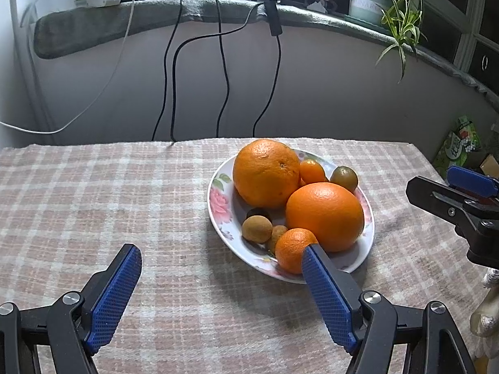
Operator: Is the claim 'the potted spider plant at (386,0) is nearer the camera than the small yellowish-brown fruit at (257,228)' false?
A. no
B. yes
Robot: B. yes
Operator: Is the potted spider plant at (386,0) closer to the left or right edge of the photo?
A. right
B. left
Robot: A. right
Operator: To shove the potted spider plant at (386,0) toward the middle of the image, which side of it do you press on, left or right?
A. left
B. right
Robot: B. right
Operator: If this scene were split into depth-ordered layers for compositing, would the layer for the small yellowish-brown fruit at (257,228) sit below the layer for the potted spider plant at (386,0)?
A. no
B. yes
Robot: A. no
